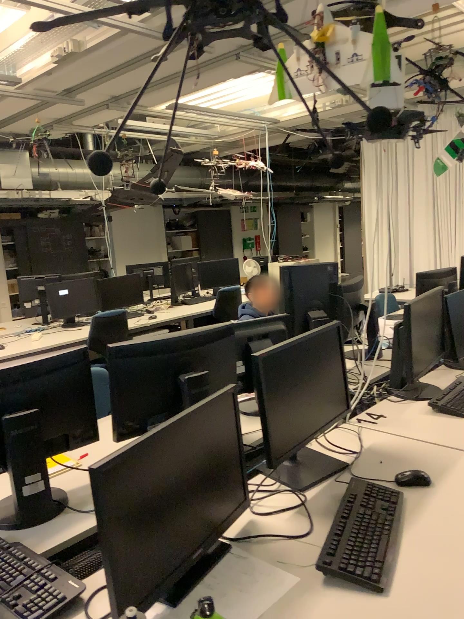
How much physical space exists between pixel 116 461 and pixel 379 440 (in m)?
1.23

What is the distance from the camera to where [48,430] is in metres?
1.70

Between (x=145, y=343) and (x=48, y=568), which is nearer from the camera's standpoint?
(x=48, y=568)

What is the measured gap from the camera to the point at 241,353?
7.80 feet

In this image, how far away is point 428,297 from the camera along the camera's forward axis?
2570 millimetres

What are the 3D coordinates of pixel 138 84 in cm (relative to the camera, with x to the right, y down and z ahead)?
(-76, -177, 417)

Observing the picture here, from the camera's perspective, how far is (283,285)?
274 cm

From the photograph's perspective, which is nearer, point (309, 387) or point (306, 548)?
point (306, 548)

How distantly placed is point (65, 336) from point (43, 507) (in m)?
3.14

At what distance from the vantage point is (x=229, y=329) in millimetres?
2234

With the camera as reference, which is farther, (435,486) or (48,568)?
(435,486)

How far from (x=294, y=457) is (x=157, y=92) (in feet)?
12.1

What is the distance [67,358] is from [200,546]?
0.77m

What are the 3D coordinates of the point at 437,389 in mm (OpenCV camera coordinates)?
(985, 413, 2449)

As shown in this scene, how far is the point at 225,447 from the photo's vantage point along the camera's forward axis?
1.46m

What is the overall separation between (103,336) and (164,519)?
347cm

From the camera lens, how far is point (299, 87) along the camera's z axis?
1570 millimetres

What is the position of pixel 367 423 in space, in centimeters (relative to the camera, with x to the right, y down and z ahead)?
(57, 51, 216)

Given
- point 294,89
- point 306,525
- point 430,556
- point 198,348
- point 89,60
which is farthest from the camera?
point 89,60

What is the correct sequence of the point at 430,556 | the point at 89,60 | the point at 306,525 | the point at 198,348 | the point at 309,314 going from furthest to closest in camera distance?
1. the point at 89,60
2. the point at 309,314
3. the point at 198,348
4. the point at 306,525
5. the point at 430,556

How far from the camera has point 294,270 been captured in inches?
109

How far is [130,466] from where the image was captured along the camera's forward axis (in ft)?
3.66

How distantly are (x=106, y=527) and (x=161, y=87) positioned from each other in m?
4.06
